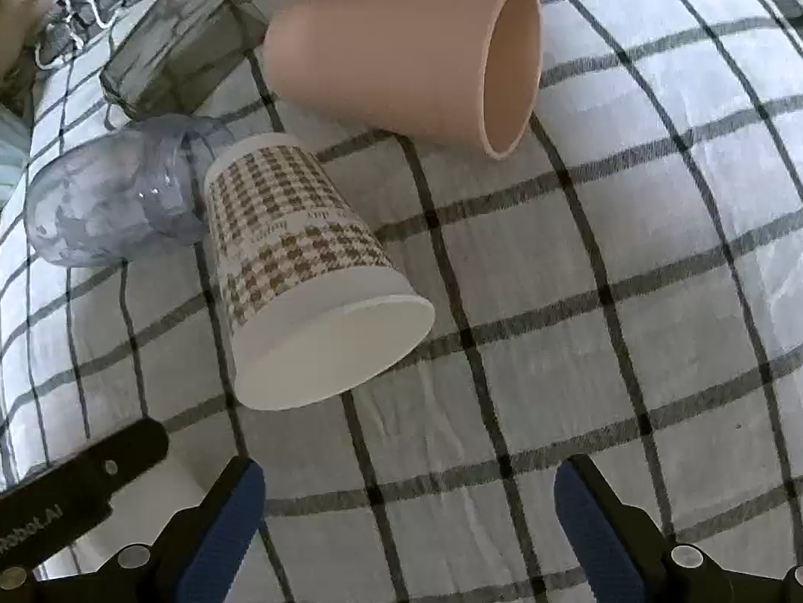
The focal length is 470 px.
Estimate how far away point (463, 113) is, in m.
0.14
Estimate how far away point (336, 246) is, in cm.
14.4
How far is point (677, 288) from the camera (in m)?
0.17
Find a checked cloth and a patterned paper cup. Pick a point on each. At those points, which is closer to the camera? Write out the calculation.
Checked cloth: pixel (706, 284), depth ≈ 16.3 cm
Patterned paper cup: pixel (320, 312), depth ≈ 13.0 cm
Comparison: 13.0 < 16.3
Closer: patterned paper cup
